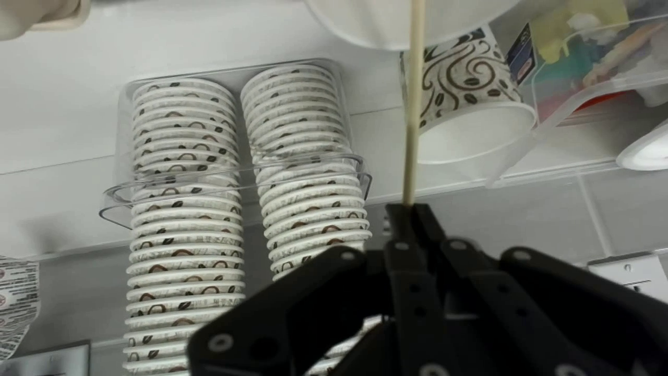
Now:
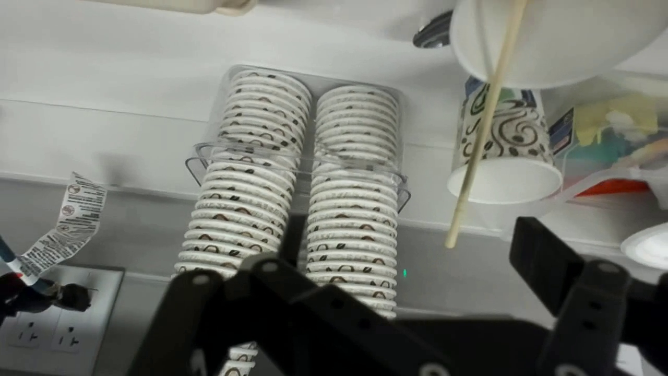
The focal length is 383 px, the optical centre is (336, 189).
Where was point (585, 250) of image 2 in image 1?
[578, 173]
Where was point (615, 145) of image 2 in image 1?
[586, 53]
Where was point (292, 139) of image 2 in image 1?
[220, 150]
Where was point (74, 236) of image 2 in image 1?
[11, 328]
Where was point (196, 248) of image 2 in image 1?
[140, 313]
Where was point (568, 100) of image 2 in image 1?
[520, 14]
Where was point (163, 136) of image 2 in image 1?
[89, 182]
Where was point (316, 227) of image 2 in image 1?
[275, 244]
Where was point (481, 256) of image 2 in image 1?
[470, 213]
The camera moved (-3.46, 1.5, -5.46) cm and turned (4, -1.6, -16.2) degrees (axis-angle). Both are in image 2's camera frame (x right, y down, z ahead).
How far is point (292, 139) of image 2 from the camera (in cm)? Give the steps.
Same point in image 1: (220, 150)
Lens distortion: small
Corrected for the turn = (220, 150) rotated by (-4, 1.6, 16.2) degrees = (244, 148)
Parallax in x = 244 − 292 = -48 px
Pixels from centre = 244 − 336 = -92 px
Depth = (focal length × move right − pixels from centre × move ahead) / parallax = (383 × (-3.46) − (-92) × (-5.46)) / (-48) = (-1325.18 − 502.32) / (-48) = -1827.5 / (-48) = 38.1 cm
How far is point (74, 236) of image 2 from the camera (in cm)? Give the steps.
Same point in image 1: (11, 328)
Lens distortion: small
Corrected for the turn = (11, 328) rotated by (-4, 1.6, 16.2) degrees = (-6, 259)
Parallax in x = -6 − 74 = -80 px
Pixels from centre = -6 − 336 = -342 px
Depth = (focal length × move right − pixels from centre × move ahead) / parallax = (383 × (-3.46) − (-342) × (-5.46)) / (-80) = (-1325.18 − 1867.32) / (-80) = -3192.5 / (-80) = 39.9 cm
